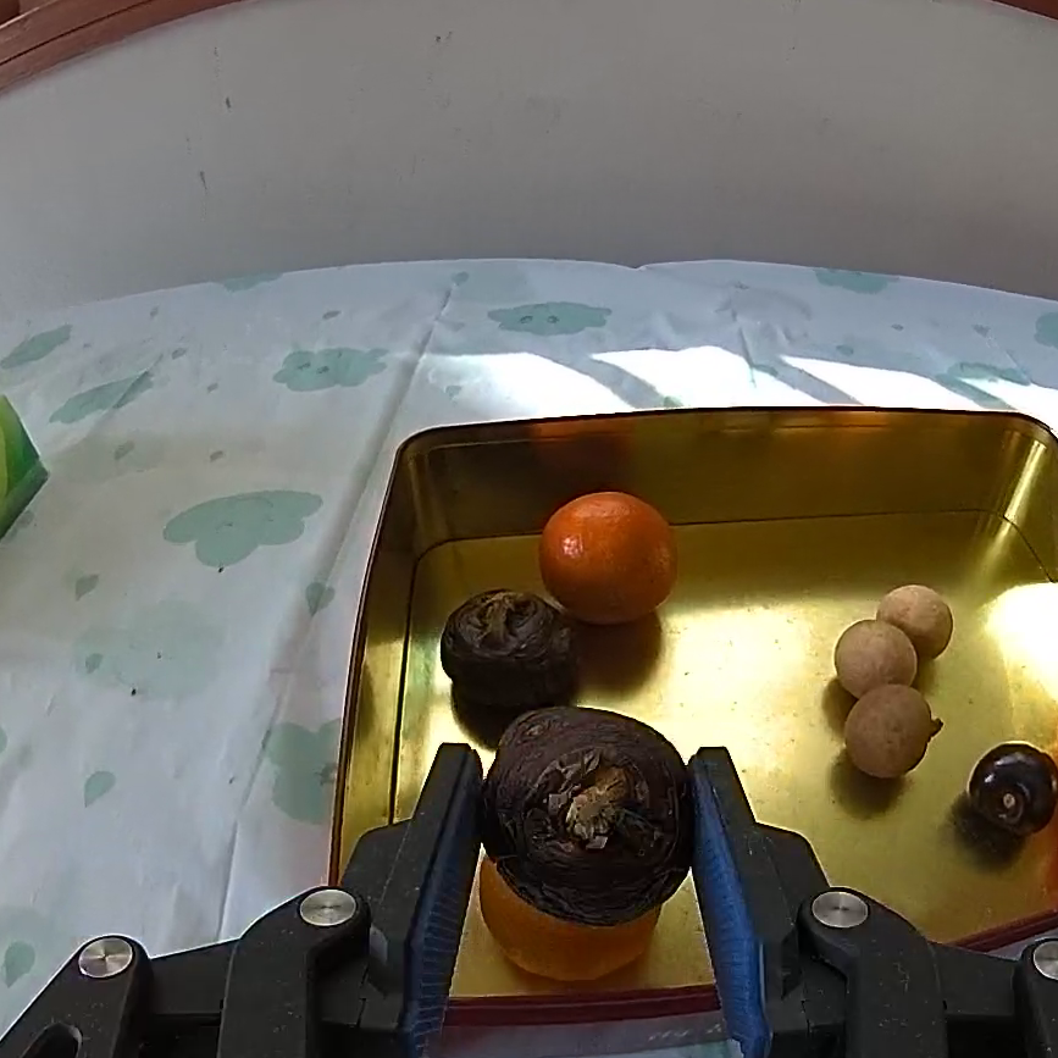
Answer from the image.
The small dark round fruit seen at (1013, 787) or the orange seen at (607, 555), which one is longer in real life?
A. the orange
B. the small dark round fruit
A
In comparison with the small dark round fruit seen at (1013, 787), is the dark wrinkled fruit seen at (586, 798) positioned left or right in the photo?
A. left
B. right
A
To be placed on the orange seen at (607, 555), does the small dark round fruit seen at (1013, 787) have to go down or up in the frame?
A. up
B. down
A
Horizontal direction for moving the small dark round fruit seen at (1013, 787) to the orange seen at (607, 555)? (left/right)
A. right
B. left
B
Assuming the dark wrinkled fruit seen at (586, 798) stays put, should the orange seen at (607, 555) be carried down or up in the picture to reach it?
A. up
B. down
B
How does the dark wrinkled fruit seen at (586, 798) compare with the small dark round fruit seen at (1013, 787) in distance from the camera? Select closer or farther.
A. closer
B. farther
A
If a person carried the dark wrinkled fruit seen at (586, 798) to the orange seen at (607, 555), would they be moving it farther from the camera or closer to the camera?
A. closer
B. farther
B
